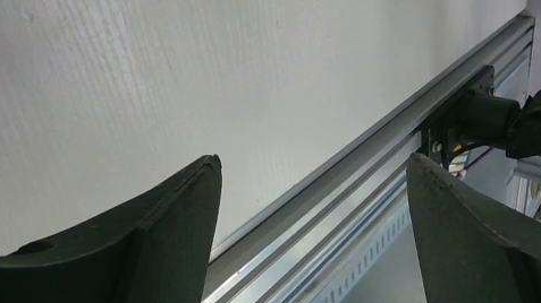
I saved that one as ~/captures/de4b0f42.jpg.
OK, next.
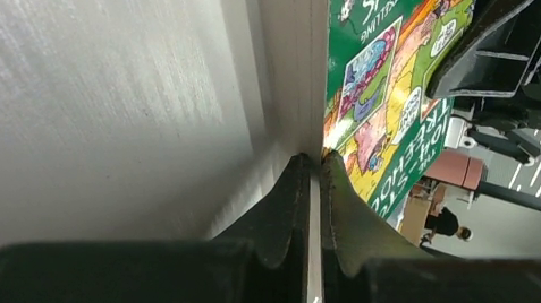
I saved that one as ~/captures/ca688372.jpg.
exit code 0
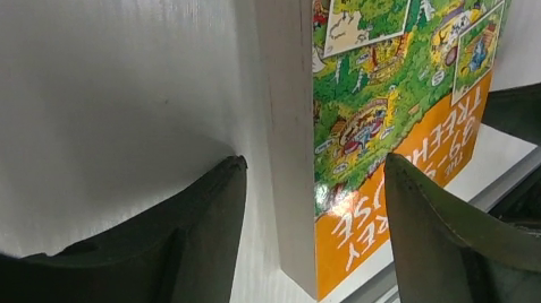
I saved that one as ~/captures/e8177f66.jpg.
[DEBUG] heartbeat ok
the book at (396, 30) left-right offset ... right: 2.7 cm
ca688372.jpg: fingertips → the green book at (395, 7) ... 5.8 cm
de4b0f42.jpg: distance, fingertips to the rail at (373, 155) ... 28.1 cm
